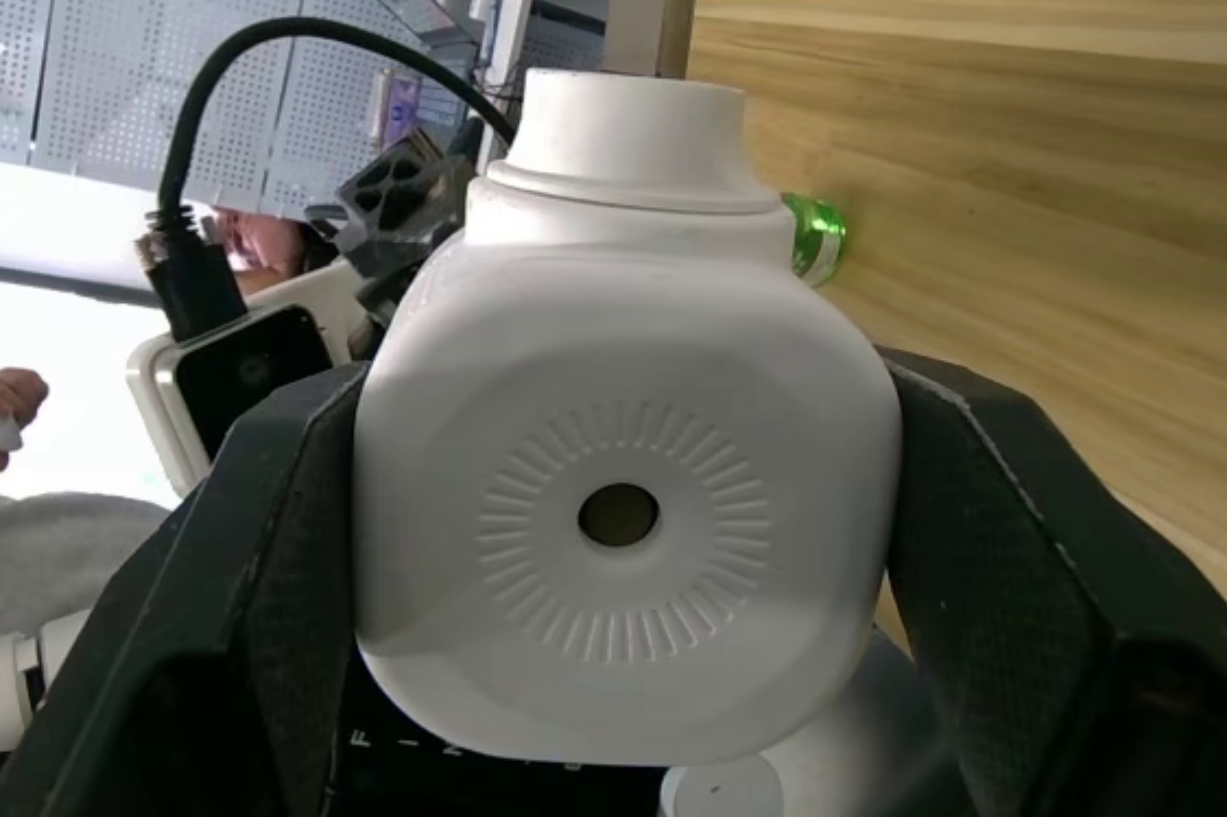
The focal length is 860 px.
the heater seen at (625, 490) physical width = 5.4 cm
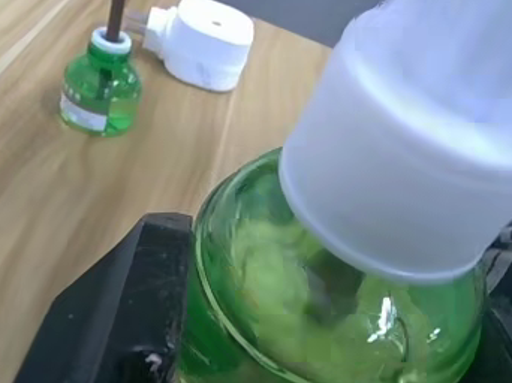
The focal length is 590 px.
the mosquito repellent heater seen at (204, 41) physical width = 7.3 cm
